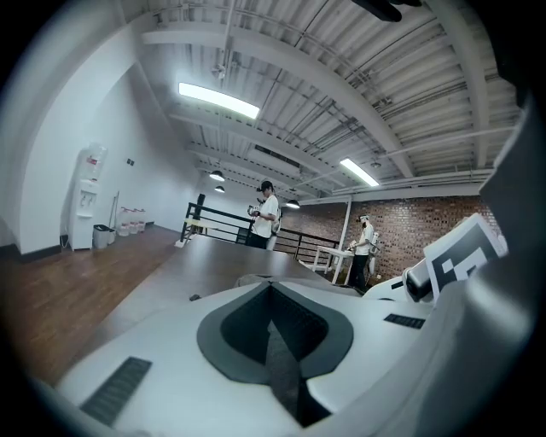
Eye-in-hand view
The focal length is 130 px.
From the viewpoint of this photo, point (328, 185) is 470cm away.
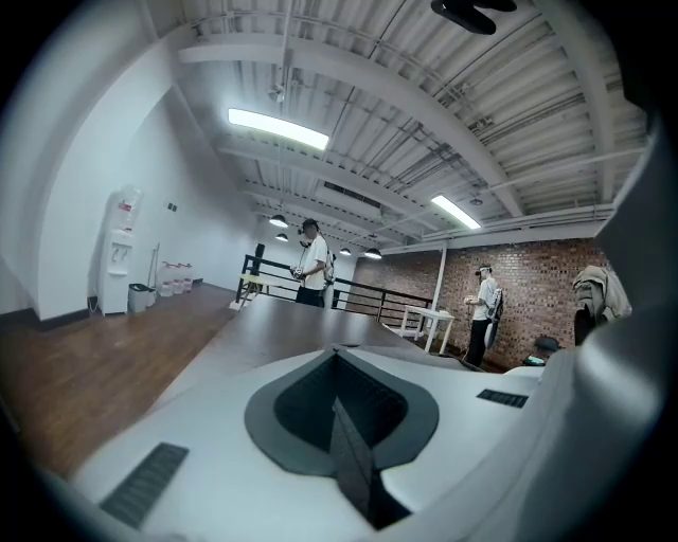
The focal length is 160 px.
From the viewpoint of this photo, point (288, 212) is 597cm away.
